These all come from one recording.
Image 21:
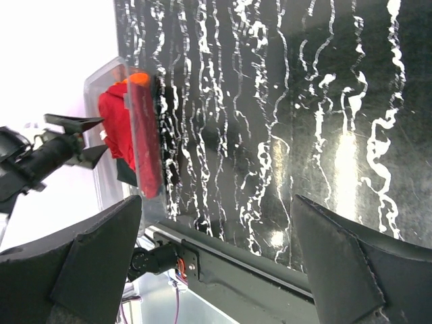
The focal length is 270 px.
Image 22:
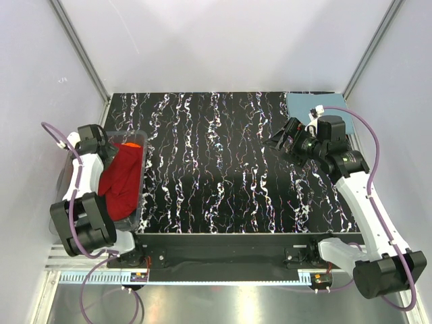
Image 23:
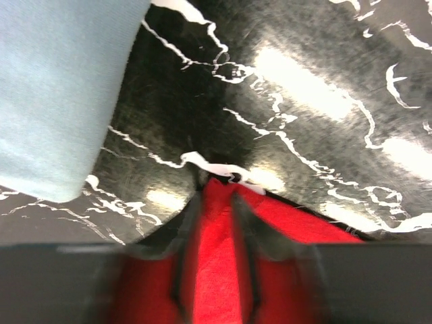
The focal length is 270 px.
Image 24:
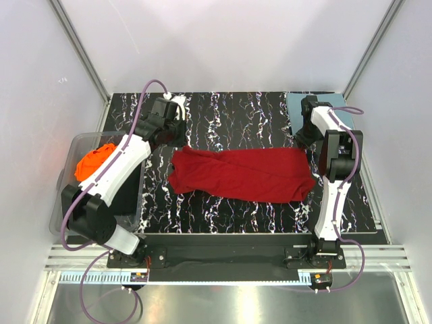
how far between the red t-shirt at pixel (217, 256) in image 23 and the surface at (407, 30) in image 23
154 mm
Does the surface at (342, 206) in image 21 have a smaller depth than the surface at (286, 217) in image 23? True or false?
false
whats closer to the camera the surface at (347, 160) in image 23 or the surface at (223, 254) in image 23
the surface at (347, 160) in image 23
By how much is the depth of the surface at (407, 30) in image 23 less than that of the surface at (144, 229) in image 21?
608 mm
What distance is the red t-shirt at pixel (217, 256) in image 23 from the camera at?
173 mm
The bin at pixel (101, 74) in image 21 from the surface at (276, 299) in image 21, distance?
663 mm
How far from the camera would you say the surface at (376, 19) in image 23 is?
104 mm
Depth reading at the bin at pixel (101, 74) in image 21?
685 mm
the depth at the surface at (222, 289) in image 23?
194 mm
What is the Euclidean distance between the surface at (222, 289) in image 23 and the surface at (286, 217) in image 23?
80 mm
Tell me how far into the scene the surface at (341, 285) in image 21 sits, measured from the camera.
90 mm
